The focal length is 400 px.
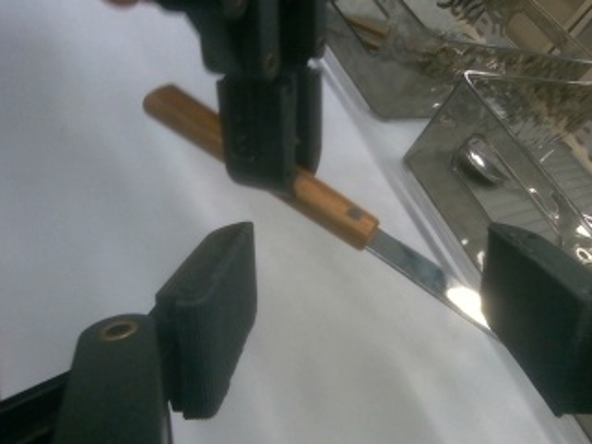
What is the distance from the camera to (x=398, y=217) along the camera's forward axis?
25.9 centimetres

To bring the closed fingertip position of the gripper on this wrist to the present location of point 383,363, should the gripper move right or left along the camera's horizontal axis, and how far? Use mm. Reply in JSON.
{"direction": "right", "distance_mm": 24}

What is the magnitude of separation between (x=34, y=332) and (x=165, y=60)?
184mm

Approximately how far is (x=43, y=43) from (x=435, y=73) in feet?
0.820

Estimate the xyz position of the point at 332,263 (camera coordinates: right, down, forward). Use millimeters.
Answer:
(20, 23, 219)

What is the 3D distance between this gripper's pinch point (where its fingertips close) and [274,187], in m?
0.042

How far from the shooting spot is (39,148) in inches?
7.88

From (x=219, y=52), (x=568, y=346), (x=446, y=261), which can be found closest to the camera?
(x=568, y=346)

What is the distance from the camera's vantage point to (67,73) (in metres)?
0.233

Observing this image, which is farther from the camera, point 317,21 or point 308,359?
point 308,359

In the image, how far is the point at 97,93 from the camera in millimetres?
232

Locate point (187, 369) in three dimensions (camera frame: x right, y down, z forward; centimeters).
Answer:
(-1.8, 2.4, 6.8)

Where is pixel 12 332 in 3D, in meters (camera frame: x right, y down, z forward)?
(-0.101, 0.040, 0.153)

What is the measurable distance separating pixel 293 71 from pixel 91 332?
0.348 ft

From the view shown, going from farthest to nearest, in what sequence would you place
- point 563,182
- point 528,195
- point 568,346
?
1. point 563,182
2. point 528,195
3. point 568,346

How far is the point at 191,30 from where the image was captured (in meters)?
0.297

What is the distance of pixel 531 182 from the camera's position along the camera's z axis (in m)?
0.209

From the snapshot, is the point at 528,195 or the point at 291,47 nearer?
the point at 291,47

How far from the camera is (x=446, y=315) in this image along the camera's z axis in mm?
225

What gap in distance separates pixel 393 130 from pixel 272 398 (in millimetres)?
226

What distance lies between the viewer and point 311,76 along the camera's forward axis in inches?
5.41

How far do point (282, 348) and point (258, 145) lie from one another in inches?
3.80

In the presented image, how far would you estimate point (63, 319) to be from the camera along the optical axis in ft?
0.528

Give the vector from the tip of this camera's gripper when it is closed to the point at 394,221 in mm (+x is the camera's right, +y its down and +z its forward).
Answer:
(45, -7, 145)

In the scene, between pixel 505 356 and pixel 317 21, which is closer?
pixel 317 21

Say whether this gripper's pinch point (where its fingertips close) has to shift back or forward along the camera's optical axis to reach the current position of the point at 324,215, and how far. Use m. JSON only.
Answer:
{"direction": "forward", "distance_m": 0.032}

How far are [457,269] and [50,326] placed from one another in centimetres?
21.6
